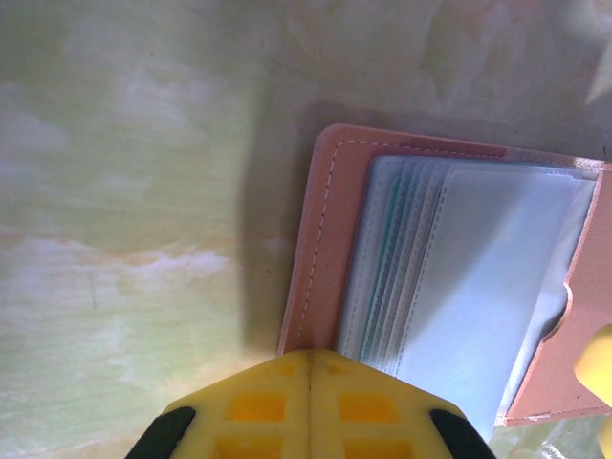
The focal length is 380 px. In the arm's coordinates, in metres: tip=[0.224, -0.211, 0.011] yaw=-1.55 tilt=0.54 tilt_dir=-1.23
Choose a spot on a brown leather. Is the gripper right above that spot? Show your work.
Brown leather: pixel (551, 394)
Spot straight below the gripper: (307, 343)
Error right in the picture ≈ 0.102 m
Error up in the picture ≈ -0.051 m
Picture right, in the arm's axes = (cos(yaw), sin(yaw)) = (cos(-1.55), sin(-1.55)) = (0.021, -1.000)
Picture up, in the arm's axes = (-sin(yaw), cos(yaw)) = (1.000, 0.021)
Move = error right × picture right + error up × picture up = 0.102 × (0.021, -1.000) + (-0.051) × (1.000, 0.021) = (-0.049, -0.103) m
Goal = tip + move = (0.224, -0.211) + (-0.049, -0.103) = (0.175, -0.314) m
Distance to move = √((-0.049)² + (-0.103)²) = 0.114 m
Lined up (within 0.02 m)? 0.114 ≥ 0.02, so no
